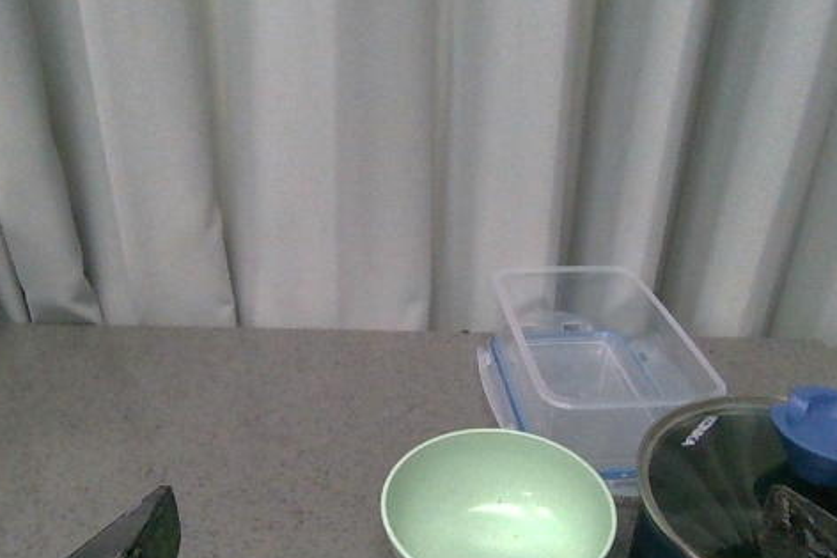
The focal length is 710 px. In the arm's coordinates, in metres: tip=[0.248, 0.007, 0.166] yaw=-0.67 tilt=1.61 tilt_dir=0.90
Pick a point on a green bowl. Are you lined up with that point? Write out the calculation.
Green bowl: pixel (499, 523)
Where the gripper would land if lowered vertically: below the image
Error right in the image ≈ 0.049 m
Error up in the image ≈ 0.278 m
Image right, in the arm's axes = (cos(yaw), sin(yaw)) = (cos(-0.67), sin(-0.67)) = (0.784, -0.621)
Image up, in the arm's axes = (-sin(yaw), cos(yaw)) = (0.621, 0.784)
Move = error right · image right + error up · image up = 0.049 · (0.784, -0.621) + 0.278 · (0.621, 0.784) = (0.211, 0.188) m
New position = tip + move = (0.248, 0.007) + (0.211, 0.188) = (0.459, 0.195) m
Length of the move = √(0.211² + 0.188²) = 0.283 m
Lined up (within 0.02 m)? 0.283 ≥ 0.02, so no
